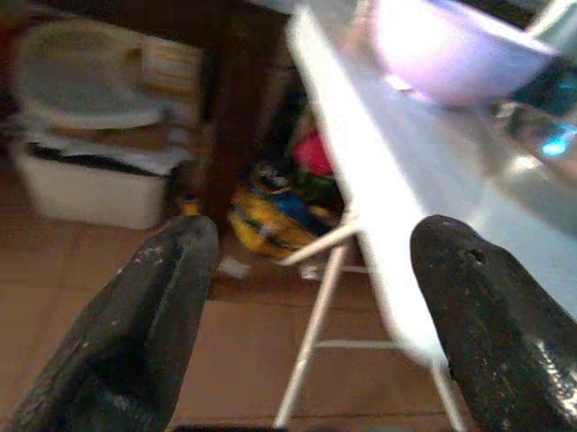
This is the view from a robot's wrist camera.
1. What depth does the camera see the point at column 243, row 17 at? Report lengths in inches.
I'd say 18 inches.
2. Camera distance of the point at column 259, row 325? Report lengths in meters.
Around 0.90 meters.
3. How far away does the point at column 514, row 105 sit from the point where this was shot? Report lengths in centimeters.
The point at column 514, row 105 sits about 26 centimeters away.
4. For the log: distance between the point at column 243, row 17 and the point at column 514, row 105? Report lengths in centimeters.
Just about 34 centimeters.
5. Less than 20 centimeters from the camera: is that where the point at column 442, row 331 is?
Yes.
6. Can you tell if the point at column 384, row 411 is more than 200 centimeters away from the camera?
No.
